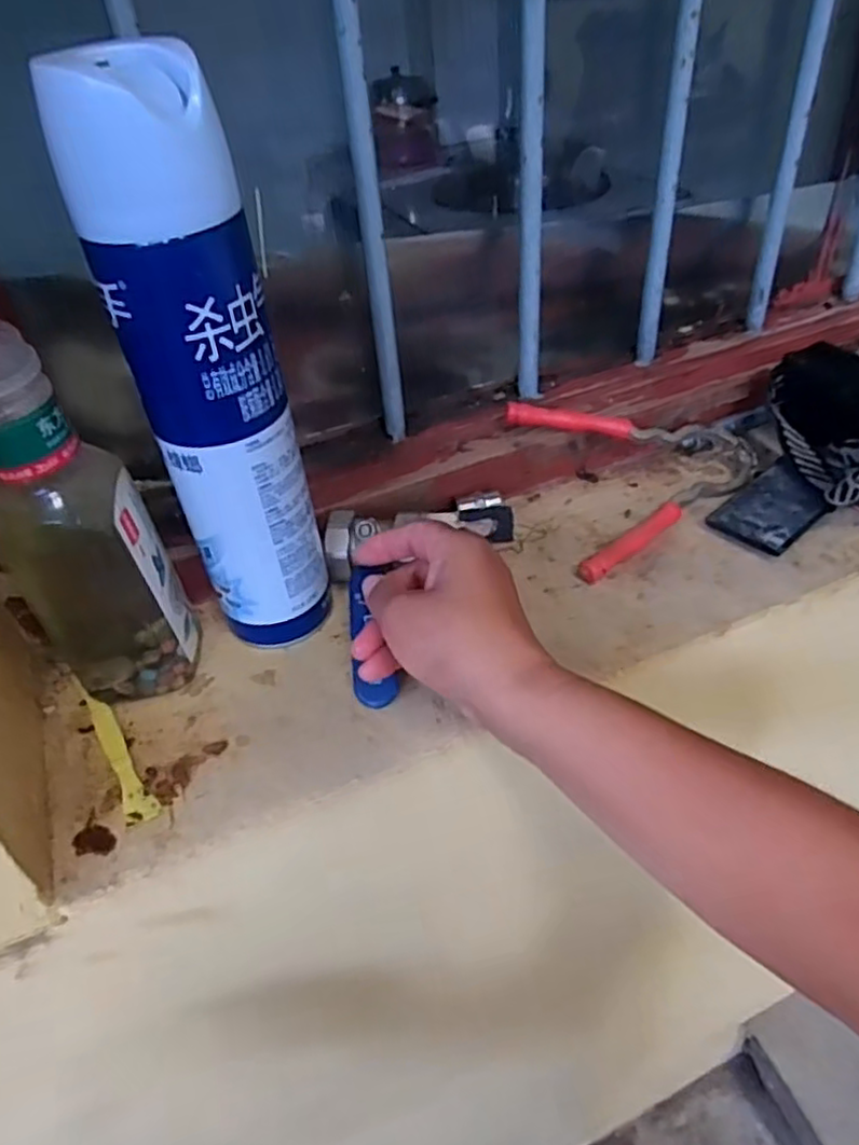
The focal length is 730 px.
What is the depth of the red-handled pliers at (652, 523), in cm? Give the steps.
Edge pixels: (506, 408), (757, 471)
Physical size parallel to the image plane ≈ 17.6 cm
Size in the image = √((757 − 506)² + (471 − 408)²) = 259 px
Distance from the camera = focal length × physical size / size in the image = 730 × 17.6 / 259 = 49.6 cm
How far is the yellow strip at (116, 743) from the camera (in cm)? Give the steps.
Edge pixels: (76, 677), (132, 824)
Physical size parallel to the image plane ≈ 8.3 cm
Size in the image = √((132 − 76)² + (824 − 677)²) = 157 px
Distance from the camera = focal length × physical size / size in the image = 730 × 8.3 / 157 = 38.6 cm
